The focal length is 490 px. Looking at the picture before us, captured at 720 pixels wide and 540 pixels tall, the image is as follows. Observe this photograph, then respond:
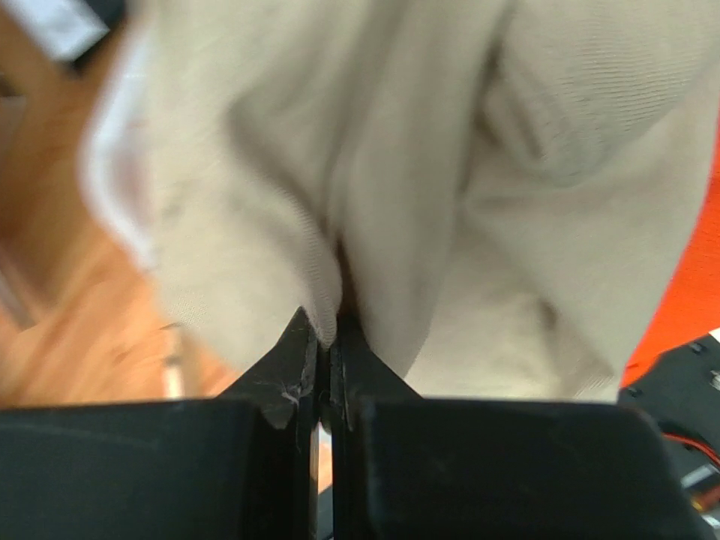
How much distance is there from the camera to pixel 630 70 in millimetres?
134

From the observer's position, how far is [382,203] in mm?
141

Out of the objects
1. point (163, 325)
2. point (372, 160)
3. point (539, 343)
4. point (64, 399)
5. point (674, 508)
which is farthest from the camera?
point (64, 399)

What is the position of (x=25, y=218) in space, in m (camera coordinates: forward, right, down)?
(0.437, -0.318, -0.049)

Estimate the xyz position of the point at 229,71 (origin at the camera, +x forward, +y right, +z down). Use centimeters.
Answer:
(14.9, -4.1, -6.2)

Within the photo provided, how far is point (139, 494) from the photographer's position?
1.19 inches

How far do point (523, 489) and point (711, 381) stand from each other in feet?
1.02

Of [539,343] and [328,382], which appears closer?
[328,382]

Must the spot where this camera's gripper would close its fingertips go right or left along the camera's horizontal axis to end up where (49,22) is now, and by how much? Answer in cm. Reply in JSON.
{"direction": "left", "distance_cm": 22.6}

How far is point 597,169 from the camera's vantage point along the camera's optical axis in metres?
0.15

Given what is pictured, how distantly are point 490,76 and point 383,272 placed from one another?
0.07 meters

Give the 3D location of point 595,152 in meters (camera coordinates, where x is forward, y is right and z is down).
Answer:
(0.146, 0.069, -0.034)

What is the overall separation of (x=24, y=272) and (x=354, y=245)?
45.4 centimetres

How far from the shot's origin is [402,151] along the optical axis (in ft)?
0.47

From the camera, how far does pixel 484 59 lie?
146 millimetres

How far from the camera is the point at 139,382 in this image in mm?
428

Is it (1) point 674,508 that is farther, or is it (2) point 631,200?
(2) point 631,200

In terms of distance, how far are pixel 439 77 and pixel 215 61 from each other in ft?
0.23

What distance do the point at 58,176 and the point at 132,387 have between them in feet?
0.66

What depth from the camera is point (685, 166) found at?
0.524 ft

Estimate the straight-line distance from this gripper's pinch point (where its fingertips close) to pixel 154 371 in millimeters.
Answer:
330

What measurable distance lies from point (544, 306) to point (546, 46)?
0.261ft

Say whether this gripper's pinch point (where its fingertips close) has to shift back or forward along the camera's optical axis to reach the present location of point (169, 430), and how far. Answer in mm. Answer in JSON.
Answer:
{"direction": "back", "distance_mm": 116}

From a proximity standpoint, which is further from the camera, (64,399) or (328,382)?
(64,399)

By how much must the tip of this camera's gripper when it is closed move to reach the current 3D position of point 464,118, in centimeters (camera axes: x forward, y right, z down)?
(0.1, 4.2, -6.3)

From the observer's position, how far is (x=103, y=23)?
34.5 centimetres

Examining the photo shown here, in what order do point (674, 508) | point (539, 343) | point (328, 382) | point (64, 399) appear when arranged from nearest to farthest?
point (674, 508) < point (328, 382) < point (539, 343) < point (64, 399)
